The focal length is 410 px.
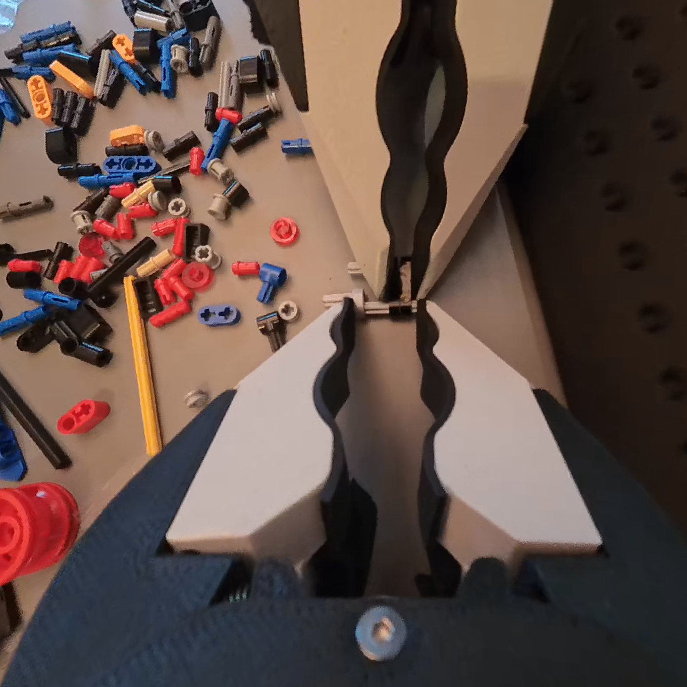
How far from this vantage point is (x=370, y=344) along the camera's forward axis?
15.4 cm

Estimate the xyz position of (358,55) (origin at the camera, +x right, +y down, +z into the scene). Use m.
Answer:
(0.004, -0.072, 0.103)

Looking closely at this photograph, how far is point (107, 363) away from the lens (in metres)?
0.169

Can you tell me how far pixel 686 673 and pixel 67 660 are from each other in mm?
75

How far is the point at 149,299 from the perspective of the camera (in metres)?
0.172

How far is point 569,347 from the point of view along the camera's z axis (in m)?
0.130

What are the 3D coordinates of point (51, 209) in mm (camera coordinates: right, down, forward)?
(-123, -57, 190)

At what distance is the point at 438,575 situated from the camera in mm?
133

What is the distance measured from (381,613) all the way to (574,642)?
0.023 meters

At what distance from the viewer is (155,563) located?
0.063 metres

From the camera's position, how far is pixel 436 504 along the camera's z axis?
6.8 centimetres

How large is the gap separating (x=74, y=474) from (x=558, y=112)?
0.222 meters

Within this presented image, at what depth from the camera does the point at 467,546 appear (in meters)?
0.066

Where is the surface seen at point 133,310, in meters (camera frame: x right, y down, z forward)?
(-0.080, -0.013, 0.168)

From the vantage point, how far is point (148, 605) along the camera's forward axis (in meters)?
0.058

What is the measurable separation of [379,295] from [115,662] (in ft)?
0.382
